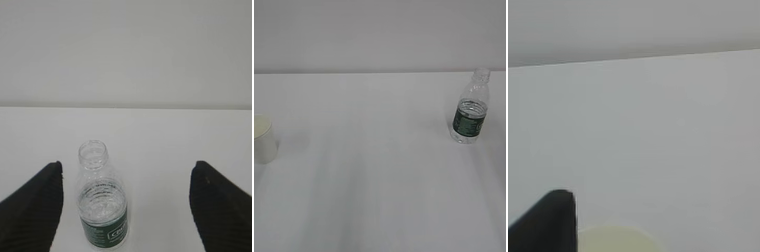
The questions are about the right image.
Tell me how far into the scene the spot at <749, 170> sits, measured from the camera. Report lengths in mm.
~439mm.

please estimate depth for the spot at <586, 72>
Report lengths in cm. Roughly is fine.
~55cm.

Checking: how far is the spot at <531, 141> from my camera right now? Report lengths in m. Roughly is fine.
~0.47m.

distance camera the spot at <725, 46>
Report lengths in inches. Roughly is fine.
~24in.

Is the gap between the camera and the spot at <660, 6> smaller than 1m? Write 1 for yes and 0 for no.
1

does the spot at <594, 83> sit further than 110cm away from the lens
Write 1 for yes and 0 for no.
0

